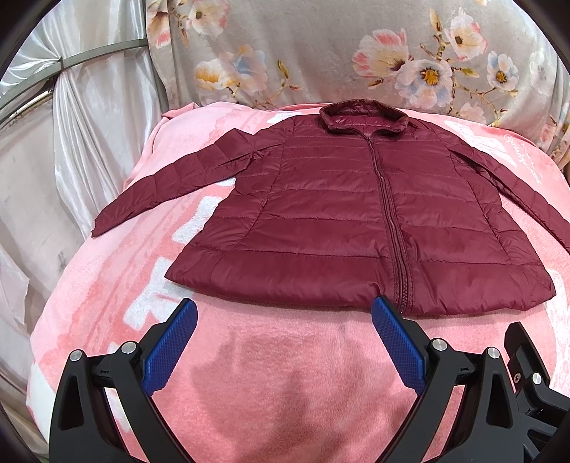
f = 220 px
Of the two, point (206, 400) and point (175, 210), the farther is point (175, 210).
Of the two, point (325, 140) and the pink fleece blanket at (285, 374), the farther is point (325, 140).
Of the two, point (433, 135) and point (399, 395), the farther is point (433, 135).
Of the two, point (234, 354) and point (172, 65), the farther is point (172, 65).
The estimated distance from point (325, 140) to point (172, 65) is 0.576 metres.
